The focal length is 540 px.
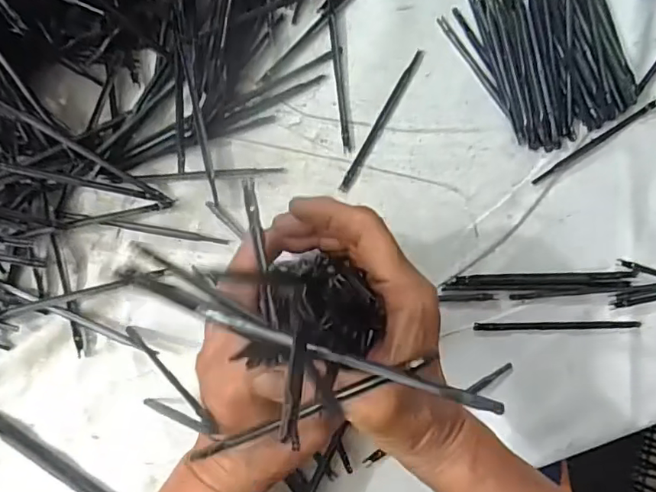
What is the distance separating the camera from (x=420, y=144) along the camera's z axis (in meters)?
0.441

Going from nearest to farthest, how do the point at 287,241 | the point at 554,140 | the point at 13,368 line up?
the point at 287,241 < the point at 13,368 < the point at 554,140

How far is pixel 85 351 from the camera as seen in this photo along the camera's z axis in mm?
397

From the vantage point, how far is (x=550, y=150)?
441mm

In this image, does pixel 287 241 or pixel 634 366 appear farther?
pixel 634 366

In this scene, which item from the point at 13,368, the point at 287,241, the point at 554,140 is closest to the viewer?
the point at 287,241

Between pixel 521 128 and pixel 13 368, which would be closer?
pixel 13 368

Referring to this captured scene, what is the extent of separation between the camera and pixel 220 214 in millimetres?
422

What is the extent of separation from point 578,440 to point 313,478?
20.6 centimetres

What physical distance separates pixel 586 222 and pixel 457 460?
0.259m

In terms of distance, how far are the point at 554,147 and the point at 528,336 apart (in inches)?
6.12

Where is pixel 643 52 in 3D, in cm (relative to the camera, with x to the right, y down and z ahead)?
(26.9, -16.5, 45.6)

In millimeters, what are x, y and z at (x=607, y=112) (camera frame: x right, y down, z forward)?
(227, -108, 434)

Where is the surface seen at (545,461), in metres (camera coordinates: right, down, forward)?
(0.166, 0.164, 0.409)

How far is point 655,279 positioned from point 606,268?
41 mm

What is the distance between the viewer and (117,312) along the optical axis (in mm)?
405

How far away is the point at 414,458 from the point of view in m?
0.267

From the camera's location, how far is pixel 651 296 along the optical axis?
17.04 inches

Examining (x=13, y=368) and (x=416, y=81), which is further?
(x=416, y=81)

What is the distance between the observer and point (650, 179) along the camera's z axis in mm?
448

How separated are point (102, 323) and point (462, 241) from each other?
0.280 metres

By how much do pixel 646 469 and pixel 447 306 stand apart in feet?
2.300

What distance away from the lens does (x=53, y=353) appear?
0.394 meters
